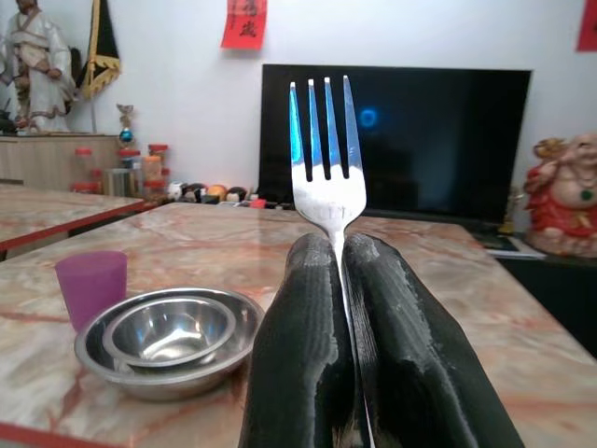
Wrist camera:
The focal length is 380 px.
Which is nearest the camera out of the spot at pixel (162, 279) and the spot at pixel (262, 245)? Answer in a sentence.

Of the spot at pixel (162, 279) and the spot at pixel (262, 245), the shallower in depth is the spot at pixel (162, 279).

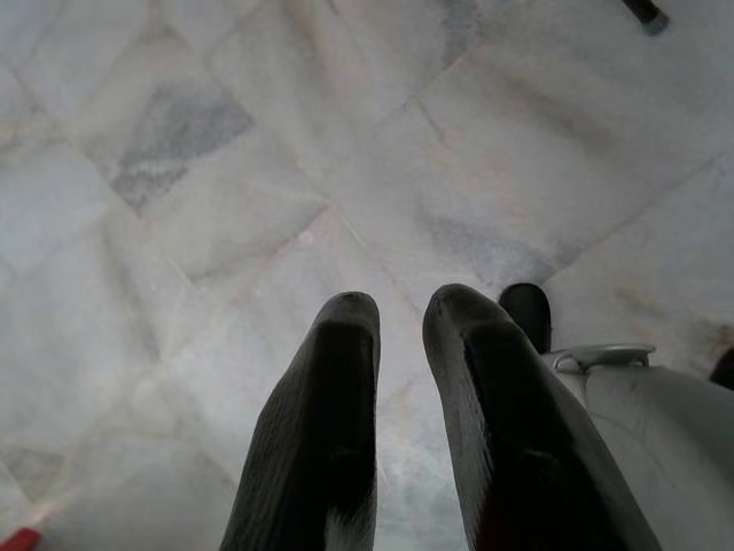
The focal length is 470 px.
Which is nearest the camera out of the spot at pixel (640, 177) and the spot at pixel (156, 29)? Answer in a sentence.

Of the spot at pixel (640, 177) and the spot at pixel (156, 29), the shallower in depth is the spot at pixel (640, 177).

